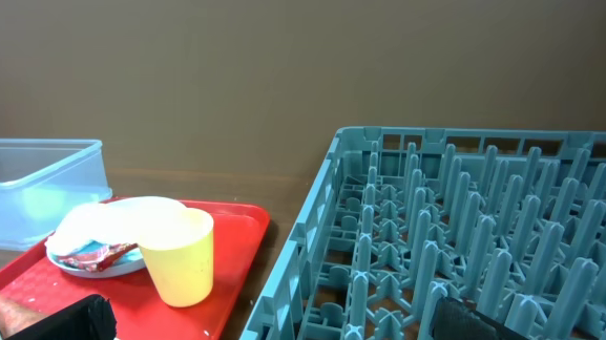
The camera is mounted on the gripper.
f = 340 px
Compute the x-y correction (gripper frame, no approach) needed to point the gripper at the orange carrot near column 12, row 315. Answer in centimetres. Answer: Left: 24.1 centimetres, down: 16.6 centimetres
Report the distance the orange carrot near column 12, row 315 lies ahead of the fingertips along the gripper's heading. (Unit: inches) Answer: 6.4 inches
